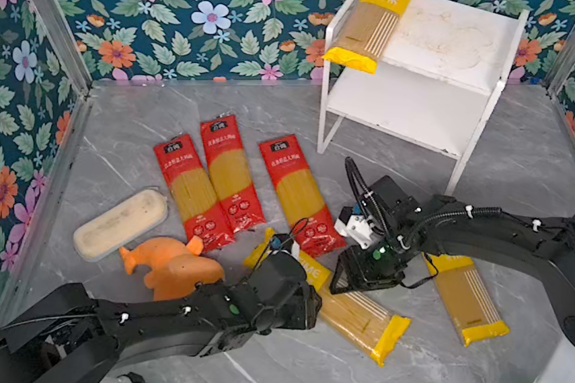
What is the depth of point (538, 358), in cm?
83.6
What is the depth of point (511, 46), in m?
0.794
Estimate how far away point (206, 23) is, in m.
1.138
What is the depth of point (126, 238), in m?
0.942
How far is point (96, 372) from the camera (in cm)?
44.6
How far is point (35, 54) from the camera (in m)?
1.079
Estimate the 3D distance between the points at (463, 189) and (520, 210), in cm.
12.2
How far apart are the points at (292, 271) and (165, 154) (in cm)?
49.8
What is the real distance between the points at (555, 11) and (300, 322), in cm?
88.0
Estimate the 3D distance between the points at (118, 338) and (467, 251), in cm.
42.3
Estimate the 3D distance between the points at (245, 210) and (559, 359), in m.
0.582
